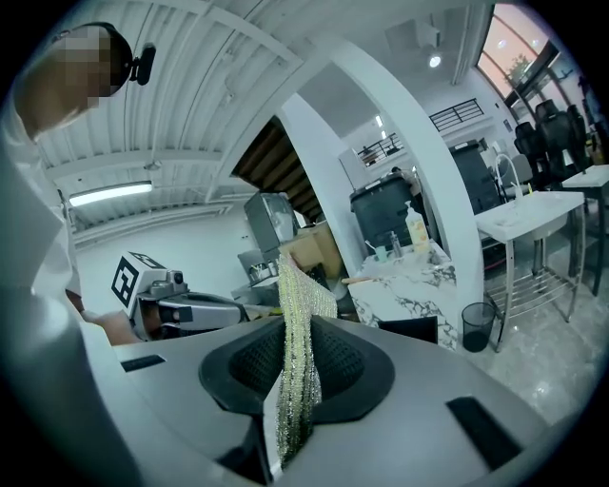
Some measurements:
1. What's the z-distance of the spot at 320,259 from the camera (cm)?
~130.4 centimeters.
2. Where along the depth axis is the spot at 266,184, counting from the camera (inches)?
~106.0 inches.
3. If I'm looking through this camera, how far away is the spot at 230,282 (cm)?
~304.2 centimeters.
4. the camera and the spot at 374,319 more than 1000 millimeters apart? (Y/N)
N.
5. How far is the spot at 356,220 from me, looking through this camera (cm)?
~173.2 centimeters.
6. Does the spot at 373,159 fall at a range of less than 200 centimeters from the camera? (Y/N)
N.
